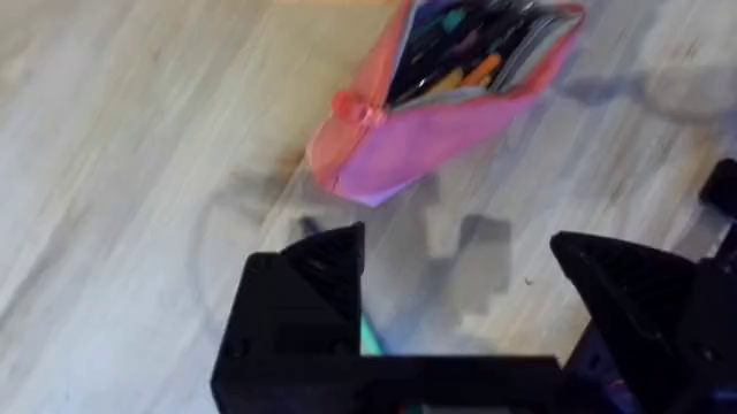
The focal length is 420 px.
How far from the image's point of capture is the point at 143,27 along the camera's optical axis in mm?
343

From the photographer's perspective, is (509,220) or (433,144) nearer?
(433,144)

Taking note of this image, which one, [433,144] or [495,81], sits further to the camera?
[495,81]

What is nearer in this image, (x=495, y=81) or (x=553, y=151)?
(x=495, y=81)

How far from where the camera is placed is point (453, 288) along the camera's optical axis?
0.357m

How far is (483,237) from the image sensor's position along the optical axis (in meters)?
0.360

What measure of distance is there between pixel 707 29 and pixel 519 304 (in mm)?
304

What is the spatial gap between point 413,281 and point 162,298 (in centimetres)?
20.5

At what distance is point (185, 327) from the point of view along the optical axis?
33.9 cm

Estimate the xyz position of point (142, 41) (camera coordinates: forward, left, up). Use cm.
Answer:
(34.2, 18.2, 13.8)

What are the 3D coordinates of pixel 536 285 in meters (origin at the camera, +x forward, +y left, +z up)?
(0.363, -0.148, -0.065)

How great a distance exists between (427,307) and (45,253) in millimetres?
311

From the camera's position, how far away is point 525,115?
366 millimetres

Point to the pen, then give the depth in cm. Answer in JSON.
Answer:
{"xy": [372, 337], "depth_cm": 34.4}

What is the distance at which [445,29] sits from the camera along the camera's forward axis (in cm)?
33.8

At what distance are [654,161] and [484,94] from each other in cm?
21.1

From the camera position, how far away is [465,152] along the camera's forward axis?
36.0cm

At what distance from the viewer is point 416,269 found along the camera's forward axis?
0.355m
